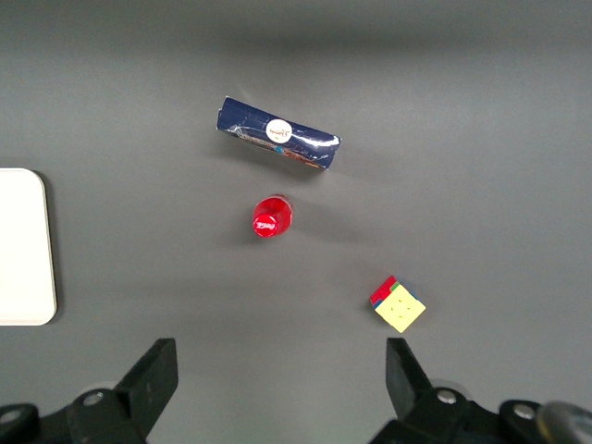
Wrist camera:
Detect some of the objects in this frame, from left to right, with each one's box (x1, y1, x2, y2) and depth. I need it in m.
- white rectangular tray: [0, 168, 56, 326], 0.603 m
- dark blue box: [216, 97, 341, 169], 0.448 m
- red bottle: [253, 194, 292, 238], 0.409 m
- colorful puzzle cube: [370, 276, 426, 333], 0.546 m

